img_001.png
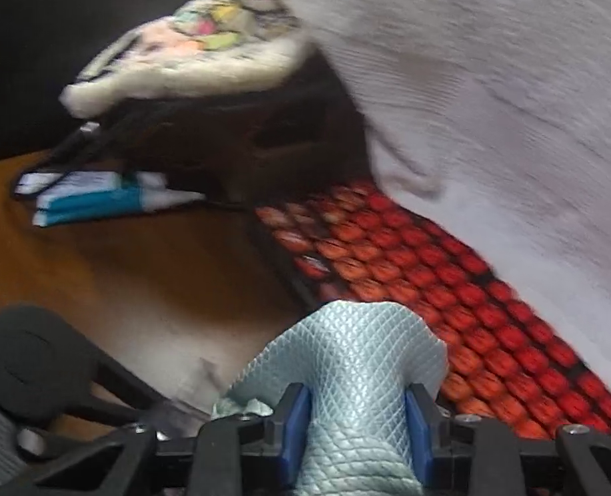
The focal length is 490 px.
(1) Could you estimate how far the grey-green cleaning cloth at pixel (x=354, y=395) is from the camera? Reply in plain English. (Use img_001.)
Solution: I'd say 11.5 cm.
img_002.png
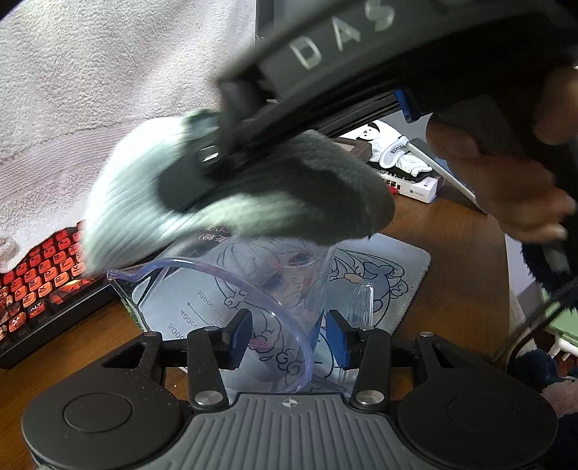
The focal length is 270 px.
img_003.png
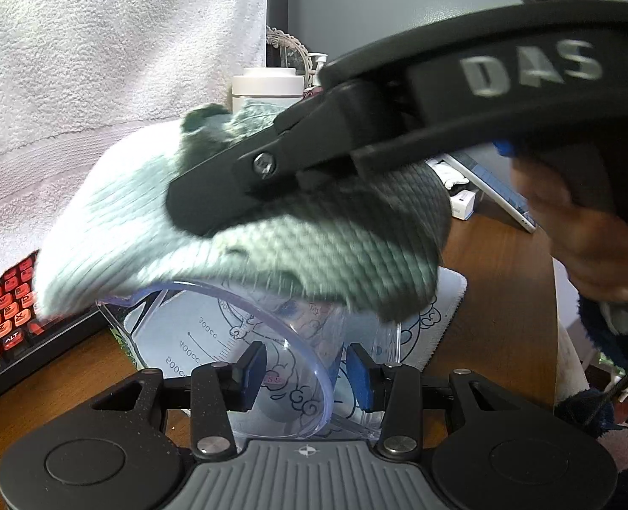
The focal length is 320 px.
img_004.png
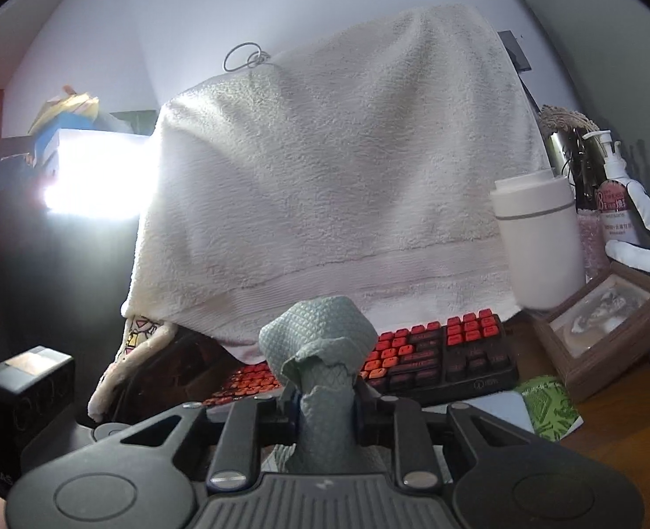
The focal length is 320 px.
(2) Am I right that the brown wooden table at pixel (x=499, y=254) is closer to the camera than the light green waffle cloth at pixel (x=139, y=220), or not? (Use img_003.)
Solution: no
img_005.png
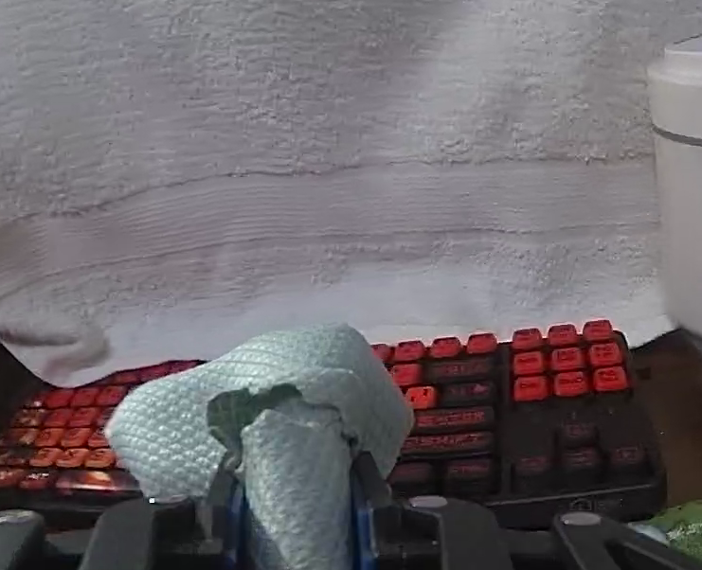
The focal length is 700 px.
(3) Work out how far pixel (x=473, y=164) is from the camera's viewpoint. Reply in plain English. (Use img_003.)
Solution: It's roughly 37.9 cm from the lens.
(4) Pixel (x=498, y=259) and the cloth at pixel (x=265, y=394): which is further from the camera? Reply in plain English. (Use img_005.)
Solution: Pixel (x=498, y=259).
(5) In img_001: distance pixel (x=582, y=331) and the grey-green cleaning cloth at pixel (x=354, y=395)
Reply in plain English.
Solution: Close to 23.7 cm.
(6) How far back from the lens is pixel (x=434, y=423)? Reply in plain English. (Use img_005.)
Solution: Approximately 29.0 cm.
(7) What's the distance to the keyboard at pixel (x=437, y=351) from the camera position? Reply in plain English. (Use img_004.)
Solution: 27.8 cm from the camera.
